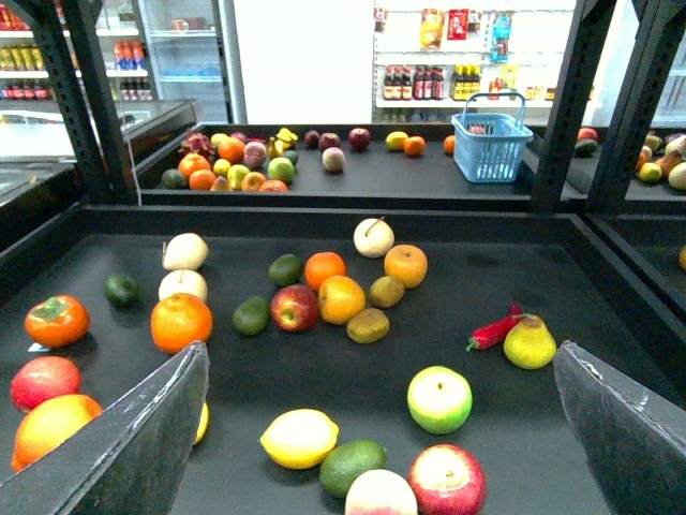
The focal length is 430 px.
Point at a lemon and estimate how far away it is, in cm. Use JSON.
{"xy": [300, 438], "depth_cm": 50.2}
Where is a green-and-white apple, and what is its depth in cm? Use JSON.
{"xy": [440, 399], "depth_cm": 53.8}
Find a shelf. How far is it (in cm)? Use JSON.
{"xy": [472, 289], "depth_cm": 84.6}
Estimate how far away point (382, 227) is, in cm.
92.6
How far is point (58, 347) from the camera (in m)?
0.704
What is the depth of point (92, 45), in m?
0.894
